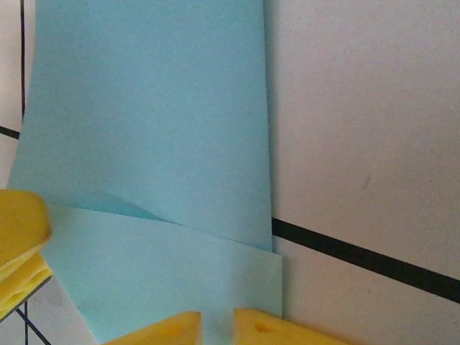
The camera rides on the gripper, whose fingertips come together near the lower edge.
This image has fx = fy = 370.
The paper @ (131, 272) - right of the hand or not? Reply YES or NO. NO.
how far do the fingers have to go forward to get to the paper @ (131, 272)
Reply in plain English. Ignoring sideways offset, the paper @ (131, 272) is ahead of the fingertips along the gripper's axis by 2.9 centimeters.
